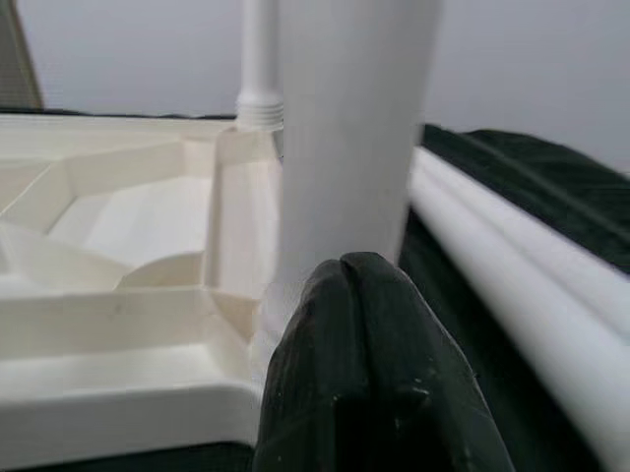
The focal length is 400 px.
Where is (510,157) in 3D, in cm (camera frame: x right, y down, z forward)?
(23.0, -8.5, 46.8)

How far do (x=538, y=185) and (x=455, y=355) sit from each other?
1.313 ft

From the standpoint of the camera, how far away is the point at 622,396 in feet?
0.46

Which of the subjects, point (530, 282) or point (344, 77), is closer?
point (344, 77)

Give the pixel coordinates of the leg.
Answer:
[345,137]

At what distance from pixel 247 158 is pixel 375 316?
0.31 meters

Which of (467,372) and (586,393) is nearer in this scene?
(467,372)

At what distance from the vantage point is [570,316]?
0.17 meters

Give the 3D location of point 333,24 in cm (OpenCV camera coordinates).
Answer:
(0.4, -4.3, 8.2)

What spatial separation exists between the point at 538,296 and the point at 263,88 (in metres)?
0.26

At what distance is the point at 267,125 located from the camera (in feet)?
1.13

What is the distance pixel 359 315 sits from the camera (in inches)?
2.55

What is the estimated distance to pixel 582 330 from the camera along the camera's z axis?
165mm

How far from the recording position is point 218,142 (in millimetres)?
355

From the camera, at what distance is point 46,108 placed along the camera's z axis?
553 millimetres

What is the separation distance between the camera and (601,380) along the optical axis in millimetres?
147

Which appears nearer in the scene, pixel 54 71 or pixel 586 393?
pixel 586 393

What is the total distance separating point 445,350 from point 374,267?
0.071ft
